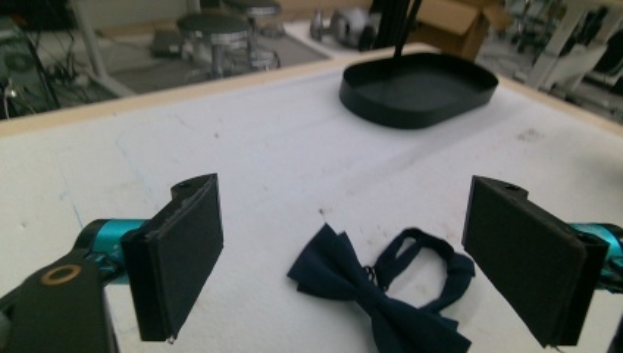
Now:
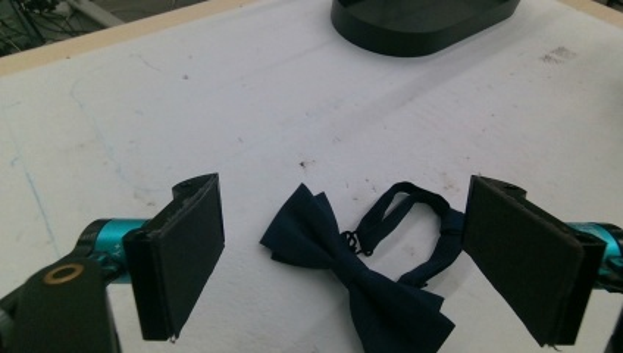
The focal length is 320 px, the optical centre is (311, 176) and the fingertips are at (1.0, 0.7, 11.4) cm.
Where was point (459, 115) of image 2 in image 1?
[453, 178]
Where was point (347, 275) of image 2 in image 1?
[370, 301]
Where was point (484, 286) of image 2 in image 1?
[490, 321]
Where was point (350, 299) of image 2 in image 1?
[372, 324]
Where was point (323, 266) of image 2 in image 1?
[347, 297]
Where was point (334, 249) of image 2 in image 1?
[357, 279]
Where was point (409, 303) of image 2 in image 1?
[427, 324]
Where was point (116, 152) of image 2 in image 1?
[155, 192]
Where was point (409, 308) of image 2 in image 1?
[427, 328]
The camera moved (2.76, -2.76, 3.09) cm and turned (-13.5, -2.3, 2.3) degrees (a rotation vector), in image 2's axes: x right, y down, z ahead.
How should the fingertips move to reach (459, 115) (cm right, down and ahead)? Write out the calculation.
Match in image 1: (453, 178)
Lens distortion: small
Without the rotation = (453, 178) rotated by (13.5, 2.3, -2.3) degrees = (472, 94)
Parallax in y = 94 − 115 = -21 px
Pixels from centre = 94 − 176 = -82 px
Depth = (focal length × move down − pixels from centre × move ahead) ÷ parallax = (320 × (-2.76) − (-82) × 3.09) ÷ (-21) = (-883.2 − (-253.38)) ÷ (-21) = -629.82 ÷ (-21) = 30.0 cm
Right of the camera = (x − centre x) × depth ÷ focal length = (459 − 311) × 30.0 ÷ 320 = 13.9 cm
Down from the camera = (y − centre y) × depth ÷ focal length = (115 − 176) × 30.0 ÷ 320 = -5.7 cm
From the fingertips = (right, down, depth) − fingertips = (13.9, -5.7, 30.0) − (1.0, 0.7, 11.4) = (12.9, -6.4, 18.6) cm
Between the fingers? no
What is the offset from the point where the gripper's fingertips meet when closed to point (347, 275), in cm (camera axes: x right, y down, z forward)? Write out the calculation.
Match in image 1: (370, 301)
Lens distortion: small
Without the rotation = (370, 301) rotated by (13.5, 2.3, -2.3) degrees = (383, 218)
Parallax in y = 218 − 275 = -57 px
Pixels from centre = 218 − 176 = 42 px
Depth = (focal length × move down − pixels from centre × move ahead) ÷ parallax = (320 × (-2.76) − 42 × 3.09) ÷ (-57) = (-883.2 − 129.78) ÷ (-57) = -1012.98 ÷ (-57) = 17.8 cm
Right of the camera = (x − centre x) × depth ÷ focal length = (347 − 311) × 17.8 ÷ 320 = 2.0 cm
Down from the camera = (y − centre y) × depth ÷ focal length = (275 − 176) × 17.8 ÷ 320 = 5.5 cm
From the fingertips = (right, down, depth) − fingertips = (2.0, 5.5, 17.8) − (1.0, 0.7, 11.4) = (1.0, 4.8, 6.4) cm
Between the fingers? no
